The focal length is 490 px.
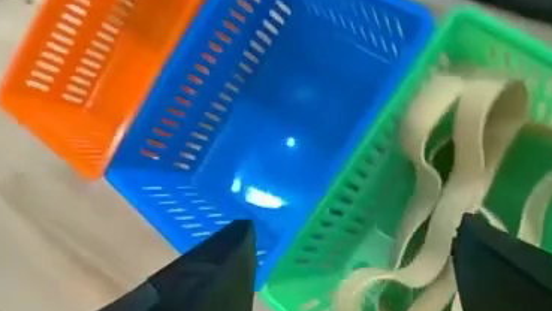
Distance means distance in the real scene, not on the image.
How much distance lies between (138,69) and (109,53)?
28 millimetres

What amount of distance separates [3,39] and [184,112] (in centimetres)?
23.7

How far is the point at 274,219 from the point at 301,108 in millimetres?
65

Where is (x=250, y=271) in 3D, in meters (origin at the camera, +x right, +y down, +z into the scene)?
(-0.005, 0.022, 0.095)

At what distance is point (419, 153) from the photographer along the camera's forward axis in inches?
8.44

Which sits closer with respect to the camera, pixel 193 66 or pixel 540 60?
pixel 540 60

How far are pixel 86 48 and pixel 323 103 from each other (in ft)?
0.576

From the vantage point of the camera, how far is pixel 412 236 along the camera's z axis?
0.230 metres

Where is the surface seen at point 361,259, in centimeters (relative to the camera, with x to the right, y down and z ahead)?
(4.5, 5.4, 25.0)

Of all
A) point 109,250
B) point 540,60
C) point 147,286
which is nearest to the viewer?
point 147,286

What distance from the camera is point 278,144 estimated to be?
0.284 m

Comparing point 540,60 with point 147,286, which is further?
point 540,60

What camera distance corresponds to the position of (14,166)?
0.387 metres

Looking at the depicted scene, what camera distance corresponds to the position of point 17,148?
389 millimetres

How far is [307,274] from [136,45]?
208 millimetres

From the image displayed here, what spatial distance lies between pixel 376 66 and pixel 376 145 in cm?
7.0

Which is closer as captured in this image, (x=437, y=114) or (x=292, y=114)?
(x=437, y=114)

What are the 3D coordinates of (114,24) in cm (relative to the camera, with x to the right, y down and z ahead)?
(-11.2, -9.1, 34.9)

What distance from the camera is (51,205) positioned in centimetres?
36.2

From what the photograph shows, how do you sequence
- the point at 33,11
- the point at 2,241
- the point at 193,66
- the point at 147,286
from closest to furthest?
1. the point at 147,286
2. the point at 193,66
3. the point at 2,241
4. the point at 33,11

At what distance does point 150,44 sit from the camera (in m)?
0.343

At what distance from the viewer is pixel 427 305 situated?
0.214 metres

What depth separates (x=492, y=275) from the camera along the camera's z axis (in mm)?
83
